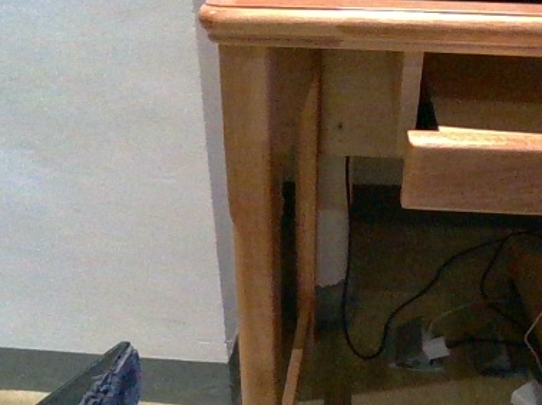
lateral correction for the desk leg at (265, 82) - Left.
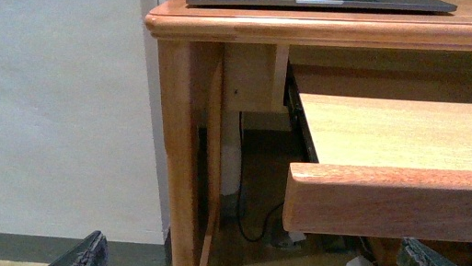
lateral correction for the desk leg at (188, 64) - Left.
